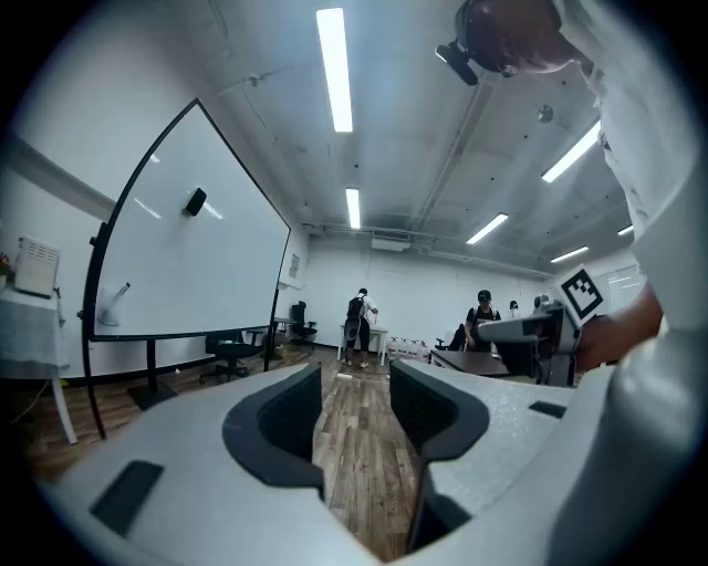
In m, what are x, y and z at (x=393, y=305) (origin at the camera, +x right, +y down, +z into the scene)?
(1.065, 0.717, 4.771)

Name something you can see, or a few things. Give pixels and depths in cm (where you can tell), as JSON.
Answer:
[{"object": "black backpack", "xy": [355, 308], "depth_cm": 326.1}, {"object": "whiteboard", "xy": [188, 254]}]

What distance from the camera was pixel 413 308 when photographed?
473.4 cm

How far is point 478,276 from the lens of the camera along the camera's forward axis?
4.835m

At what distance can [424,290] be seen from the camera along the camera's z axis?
4.830m

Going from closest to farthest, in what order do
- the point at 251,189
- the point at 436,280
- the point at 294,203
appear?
the point at 251,189 → the point at 294,203 → the point at 436,280

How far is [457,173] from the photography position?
2655 millimetres

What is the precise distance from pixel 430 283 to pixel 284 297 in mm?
4176

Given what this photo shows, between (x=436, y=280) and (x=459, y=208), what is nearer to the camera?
(x=459, y=208)

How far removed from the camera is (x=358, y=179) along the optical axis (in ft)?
9.951

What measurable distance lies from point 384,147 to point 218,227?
8.938 ft

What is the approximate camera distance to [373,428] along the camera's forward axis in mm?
1303

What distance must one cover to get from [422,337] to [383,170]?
14.275 ft

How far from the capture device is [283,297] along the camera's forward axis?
3.960 metres

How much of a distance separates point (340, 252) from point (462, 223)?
3773mm

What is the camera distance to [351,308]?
3.292 metres

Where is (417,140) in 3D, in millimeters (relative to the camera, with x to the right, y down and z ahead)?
(950, -2192, 2076)

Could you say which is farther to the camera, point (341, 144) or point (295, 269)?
point (295, 269)
